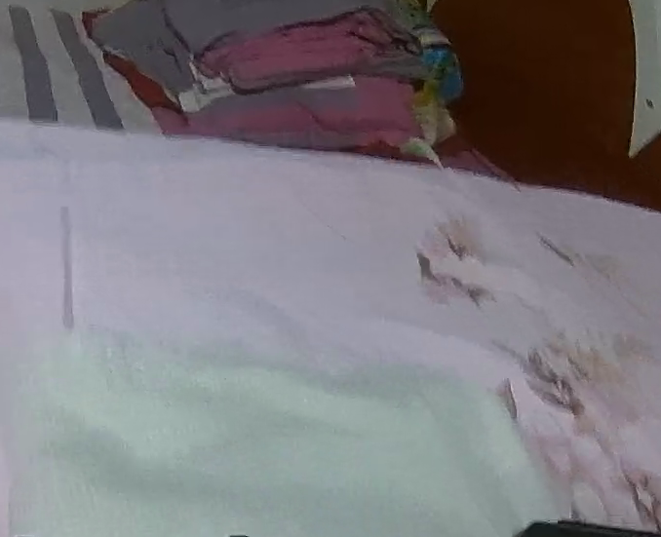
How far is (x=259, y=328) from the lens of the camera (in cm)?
32.5

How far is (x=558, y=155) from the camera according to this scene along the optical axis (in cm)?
133.7

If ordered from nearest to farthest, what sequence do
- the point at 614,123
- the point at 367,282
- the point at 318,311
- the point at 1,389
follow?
1. the point at 1,389
2. the point at 318,311
3. the point at 367,282
4. the point at 614,123

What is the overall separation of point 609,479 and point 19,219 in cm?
32.2

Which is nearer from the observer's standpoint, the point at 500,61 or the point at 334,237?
the point at 334,237

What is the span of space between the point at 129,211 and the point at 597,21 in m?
1.171

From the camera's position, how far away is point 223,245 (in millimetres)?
374

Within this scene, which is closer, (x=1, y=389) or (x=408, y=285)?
(x=1, y=389)

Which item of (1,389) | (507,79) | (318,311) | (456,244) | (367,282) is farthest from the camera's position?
(507,79)

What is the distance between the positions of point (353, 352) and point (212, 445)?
137mm

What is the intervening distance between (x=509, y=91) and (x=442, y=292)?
1.134m

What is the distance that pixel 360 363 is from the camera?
335mm

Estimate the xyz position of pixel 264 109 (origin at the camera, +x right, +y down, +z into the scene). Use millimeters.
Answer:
(-106, -279, 1252)

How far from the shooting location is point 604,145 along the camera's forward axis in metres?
1.251

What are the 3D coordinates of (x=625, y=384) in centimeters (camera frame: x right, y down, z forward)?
(18.7, 6.3, 42.2)

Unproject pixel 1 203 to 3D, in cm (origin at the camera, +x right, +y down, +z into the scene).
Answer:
(-16.1, -3.6, 33.5)

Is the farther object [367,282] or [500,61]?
[500,61]

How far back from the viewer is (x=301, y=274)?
380 millimetres

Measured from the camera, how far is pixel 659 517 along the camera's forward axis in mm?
331

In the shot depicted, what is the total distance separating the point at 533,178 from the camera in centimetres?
138.3

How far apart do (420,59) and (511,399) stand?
1.146m

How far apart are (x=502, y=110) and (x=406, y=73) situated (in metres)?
0.222

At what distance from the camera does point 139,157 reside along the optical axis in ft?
1.387
